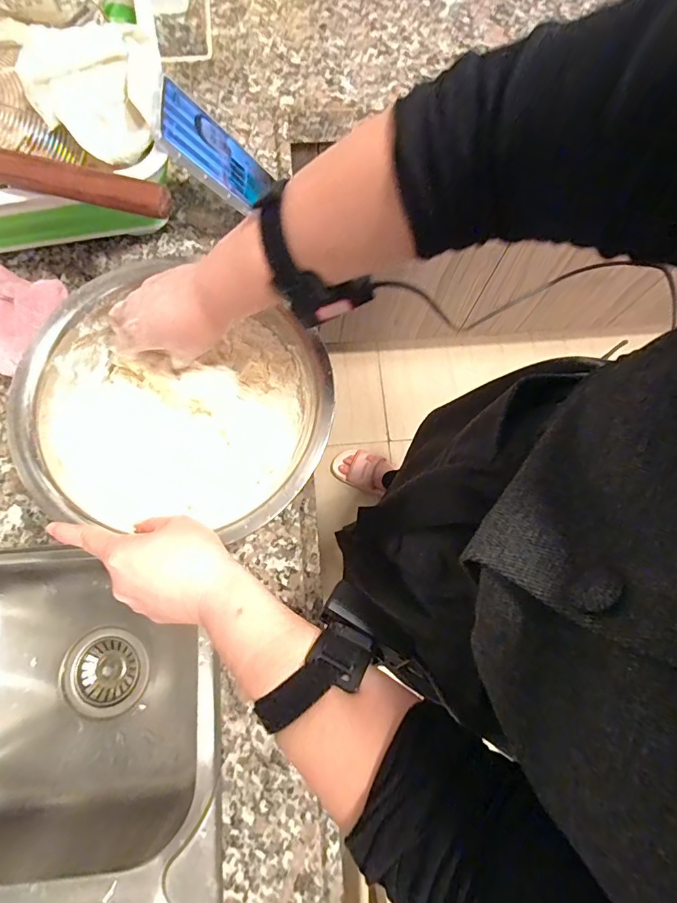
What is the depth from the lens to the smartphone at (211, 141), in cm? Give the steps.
Edges: (160, 91), (268, 192)
Actual span parallel to the image plane ≈ 15.5 cm
Span in the image = √((268 - 160)² + (192 - 91)²) = 148 px
Focal length ≈ 450 px
Distance from the camera = focal length · actual span / span in the image = 450 · 15.5 / 148 = 47.1 cm
